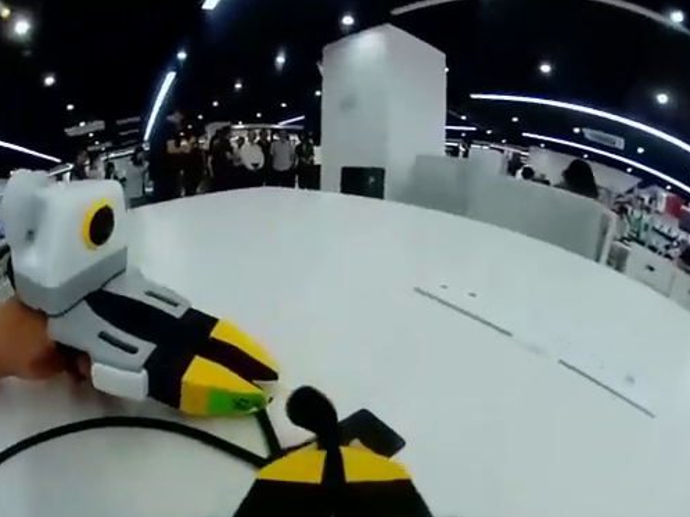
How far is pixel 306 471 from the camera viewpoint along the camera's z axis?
0.070 meters

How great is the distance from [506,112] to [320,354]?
6.233 m

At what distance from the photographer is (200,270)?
0.362 metres

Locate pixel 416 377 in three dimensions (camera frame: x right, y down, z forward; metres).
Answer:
(0.049, 0.079, 0.181)

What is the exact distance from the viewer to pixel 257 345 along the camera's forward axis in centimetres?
16.9

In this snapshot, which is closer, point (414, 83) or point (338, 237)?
point (338, 237)

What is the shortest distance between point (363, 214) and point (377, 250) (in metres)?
0.358

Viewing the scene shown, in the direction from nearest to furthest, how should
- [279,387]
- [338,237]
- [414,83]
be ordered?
[279,387] < [338,237] < [414,83]

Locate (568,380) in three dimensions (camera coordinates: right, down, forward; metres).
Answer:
(0.185, 0.089, 0.169)

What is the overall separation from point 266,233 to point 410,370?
0.443 meters

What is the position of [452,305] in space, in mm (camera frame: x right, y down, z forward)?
(112, 46, 285)

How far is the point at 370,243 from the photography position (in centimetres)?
50.6

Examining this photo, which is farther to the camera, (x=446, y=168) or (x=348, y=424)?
(x=446, y=168)

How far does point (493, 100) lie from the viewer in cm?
413.8

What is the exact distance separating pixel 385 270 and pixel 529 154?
698.0cm

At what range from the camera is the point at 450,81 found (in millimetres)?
4008

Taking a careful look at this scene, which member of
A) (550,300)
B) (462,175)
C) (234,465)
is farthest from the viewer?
(462,175)

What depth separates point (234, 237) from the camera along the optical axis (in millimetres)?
537

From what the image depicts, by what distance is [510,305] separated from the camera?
0.960 ft

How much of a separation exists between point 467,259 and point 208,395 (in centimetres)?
42.9

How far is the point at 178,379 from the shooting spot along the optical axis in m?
0.115

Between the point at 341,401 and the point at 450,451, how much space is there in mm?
72

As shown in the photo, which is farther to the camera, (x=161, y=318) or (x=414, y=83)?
(x=414, y=83)
